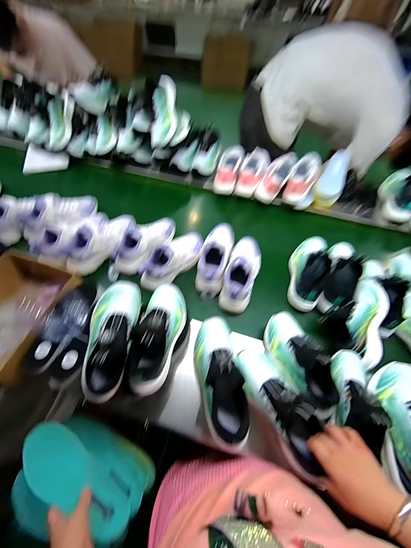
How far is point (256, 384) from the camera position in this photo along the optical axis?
1.481 ft

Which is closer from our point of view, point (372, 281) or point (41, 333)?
point (41, 333)

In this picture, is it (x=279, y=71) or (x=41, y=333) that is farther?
(x=279, y=71)

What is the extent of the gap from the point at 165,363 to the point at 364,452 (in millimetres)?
353

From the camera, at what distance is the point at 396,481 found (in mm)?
363

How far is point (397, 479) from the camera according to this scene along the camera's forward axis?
0.363m

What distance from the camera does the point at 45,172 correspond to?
0.995m

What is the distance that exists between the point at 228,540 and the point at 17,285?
704 mm

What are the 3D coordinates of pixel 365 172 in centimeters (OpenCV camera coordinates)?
(70.6, -45.1, 96.9)

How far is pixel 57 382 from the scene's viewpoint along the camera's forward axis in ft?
1.406

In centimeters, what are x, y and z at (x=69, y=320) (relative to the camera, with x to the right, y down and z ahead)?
(-29.5, 10.2, 47.6)

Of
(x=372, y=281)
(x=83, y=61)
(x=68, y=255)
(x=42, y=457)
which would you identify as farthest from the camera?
(x=83, y=61)

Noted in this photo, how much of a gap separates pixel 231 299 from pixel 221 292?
0.159ft

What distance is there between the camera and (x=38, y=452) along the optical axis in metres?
0.421

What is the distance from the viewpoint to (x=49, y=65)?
1199 mm

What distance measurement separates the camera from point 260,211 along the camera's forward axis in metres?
0.906

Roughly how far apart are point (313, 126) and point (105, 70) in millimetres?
878

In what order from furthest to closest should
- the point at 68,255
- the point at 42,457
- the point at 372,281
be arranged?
the point at 68,255 → the point at 372,281 → the point at 42,457

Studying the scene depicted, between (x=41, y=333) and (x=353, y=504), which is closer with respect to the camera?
(x=353, y=504)

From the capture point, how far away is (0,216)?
69.7 centimetres

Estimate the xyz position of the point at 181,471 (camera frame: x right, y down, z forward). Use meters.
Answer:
(-0.050, 0.413, 0.458)

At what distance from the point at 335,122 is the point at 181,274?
0.904 meters

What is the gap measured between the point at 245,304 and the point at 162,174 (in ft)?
2.289
